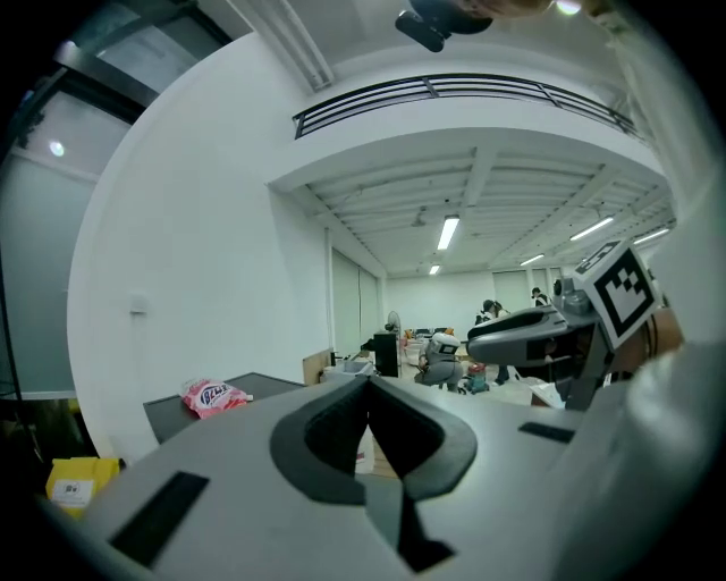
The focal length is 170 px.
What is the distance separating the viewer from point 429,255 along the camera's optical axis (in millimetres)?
4424

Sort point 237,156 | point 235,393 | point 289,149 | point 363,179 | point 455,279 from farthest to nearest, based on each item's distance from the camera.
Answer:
point 455,279 > point 363,179 > point 289,149 > point 237,156 > point 235,393

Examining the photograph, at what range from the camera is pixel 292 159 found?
1264 mm

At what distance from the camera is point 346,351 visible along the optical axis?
3.123 metres

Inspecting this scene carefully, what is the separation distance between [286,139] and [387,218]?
70.36 inches

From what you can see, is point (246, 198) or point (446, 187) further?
point (446, 187)

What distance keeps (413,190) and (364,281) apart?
2.704m

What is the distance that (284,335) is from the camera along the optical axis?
1446 mm

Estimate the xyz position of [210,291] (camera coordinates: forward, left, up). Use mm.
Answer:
(853, 957, -9)

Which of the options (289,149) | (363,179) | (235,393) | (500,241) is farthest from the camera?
(500,241)

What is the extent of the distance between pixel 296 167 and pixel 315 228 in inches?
36.32

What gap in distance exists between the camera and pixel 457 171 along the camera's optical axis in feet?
5.116

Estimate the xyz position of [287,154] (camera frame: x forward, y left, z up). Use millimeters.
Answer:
(1295, 729, 1276)

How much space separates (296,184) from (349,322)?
2594 mm

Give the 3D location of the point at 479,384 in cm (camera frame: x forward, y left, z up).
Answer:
(228.3, -186.0, -154.0)

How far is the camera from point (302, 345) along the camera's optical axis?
1.670 metres

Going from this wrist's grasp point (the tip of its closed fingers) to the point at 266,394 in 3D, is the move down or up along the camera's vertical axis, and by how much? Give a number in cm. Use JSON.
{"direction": "down", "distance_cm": 37.7}

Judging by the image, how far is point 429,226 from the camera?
9.358 ft

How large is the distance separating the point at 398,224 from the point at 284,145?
80.54 inches

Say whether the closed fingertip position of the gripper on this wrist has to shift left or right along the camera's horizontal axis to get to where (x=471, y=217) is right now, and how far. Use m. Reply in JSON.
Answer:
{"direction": "right", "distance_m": 1.809}

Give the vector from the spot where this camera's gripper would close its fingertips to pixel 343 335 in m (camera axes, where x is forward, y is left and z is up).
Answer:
(2.914, 0.399, -0.773)

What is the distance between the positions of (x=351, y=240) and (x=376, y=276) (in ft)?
7.368

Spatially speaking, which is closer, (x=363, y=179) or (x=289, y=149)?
(x=289, y=149)

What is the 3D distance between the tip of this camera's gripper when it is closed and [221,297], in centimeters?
124.4

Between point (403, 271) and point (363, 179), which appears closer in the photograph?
point (363, 179)

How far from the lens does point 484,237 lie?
3335mm

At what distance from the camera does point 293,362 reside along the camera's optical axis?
4.918 feet
